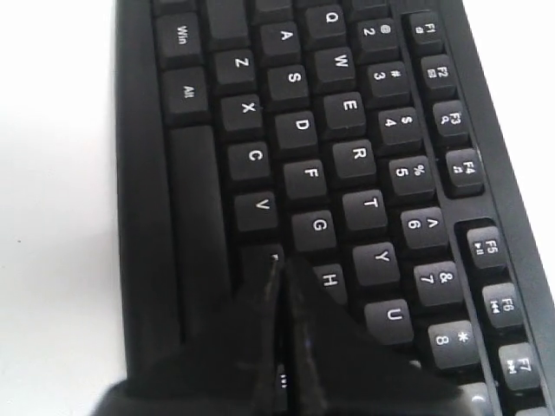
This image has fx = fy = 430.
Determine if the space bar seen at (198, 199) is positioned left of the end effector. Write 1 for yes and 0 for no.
1
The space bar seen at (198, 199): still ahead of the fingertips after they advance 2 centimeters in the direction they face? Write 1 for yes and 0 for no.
1
